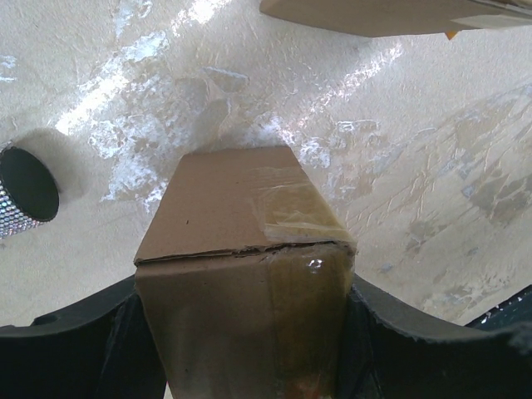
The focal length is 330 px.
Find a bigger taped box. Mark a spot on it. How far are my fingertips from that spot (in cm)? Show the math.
Where the fingertips would meet: at (253, 255), depth ≈ 14.8 cm
Bigger taped box: at (244, 261), depth ≈ 8.5 cm
Ahead = object depth − fingertip depth = 8.5 − 14.8 = -6.3 cm
Right of the fingertips ≈ 0.1 cm
Down from the fingertips ≈ -0.9 cm
Total distance = √(ahead² + right² + down²) = √((-6.3)² + 0.1² + (-0.9)²) = 6.4 cm
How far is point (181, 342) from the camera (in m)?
0.09
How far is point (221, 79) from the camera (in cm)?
16.4
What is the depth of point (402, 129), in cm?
19.1
